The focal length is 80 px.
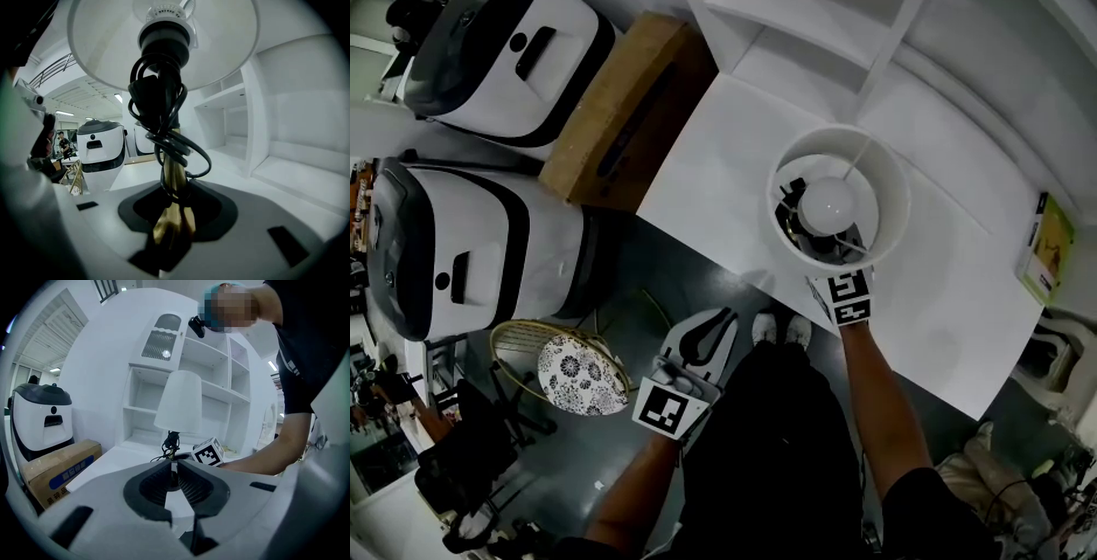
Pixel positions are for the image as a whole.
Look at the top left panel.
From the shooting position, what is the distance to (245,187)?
14.9cm

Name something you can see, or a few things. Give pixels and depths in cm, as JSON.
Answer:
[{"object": "brass-coloured lamp stem", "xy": [174, 185], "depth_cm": 8.4}]

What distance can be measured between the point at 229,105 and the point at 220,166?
0.961 ft

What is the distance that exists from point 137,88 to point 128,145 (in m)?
1.518

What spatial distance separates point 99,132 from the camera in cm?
62.4

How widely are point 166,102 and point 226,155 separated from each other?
37.2 centimetres

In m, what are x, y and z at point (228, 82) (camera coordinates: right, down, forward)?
(0.308, -0.333, 0.385)

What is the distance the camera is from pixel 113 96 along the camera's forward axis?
2675 millimetres

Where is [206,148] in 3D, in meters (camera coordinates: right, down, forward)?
(0.165, 0.054, 0.434)

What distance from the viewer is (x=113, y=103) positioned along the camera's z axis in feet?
10.728

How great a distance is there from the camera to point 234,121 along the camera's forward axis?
0.413 m

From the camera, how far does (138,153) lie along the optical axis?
2.841 ft

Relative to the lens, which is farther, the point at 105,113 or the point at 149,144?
the point at 105,113

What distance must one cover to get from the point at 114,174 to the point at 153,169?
0.721 meters

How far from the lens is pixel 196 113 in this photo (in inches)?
15.21

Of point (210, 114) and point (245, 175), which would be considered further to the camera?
point (210, 114)

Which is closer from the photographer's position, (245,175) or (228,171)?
(245,175)

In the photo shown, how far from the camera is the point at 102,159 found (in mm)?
642
